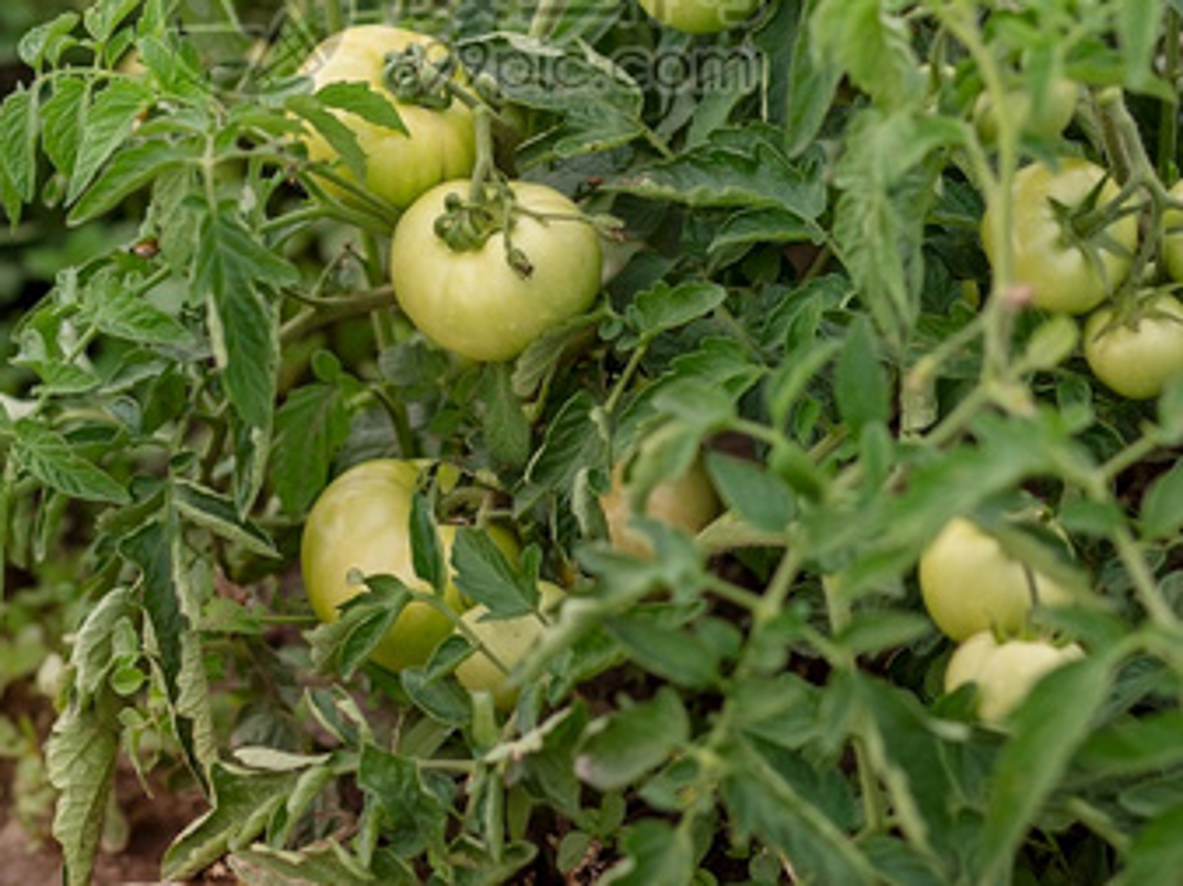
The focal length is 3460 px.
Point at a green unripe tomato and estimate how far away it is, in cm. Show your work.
Position in the image: (372, 548)
Opposite edges: (344, 471), (411, 663)
Size in the image = sqrt((411 - 344)^2 + (663 - 471)^2) = 203 px
Real size: about 6.8 cm
Depth = focal length * real size / size in the image = 3460 * 6.8 / 203 = 115.9 cm
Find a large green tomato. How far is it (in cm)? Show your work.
Position in the image: (495, 271)
Opposite edges: (397, 288), (600, 257)
Size in the image = sqrt((600 - 397)^2 + (288 - 257)^2) = 205 px
Real size: about 6.6 cm
Depth = focal length * real size / size in the image = 3460 * 6.6 / 205 = 111.4 cm
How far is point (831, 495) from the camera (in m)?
0.953
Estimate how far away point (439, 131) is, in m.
1.154
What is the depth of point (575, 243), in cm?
111.9
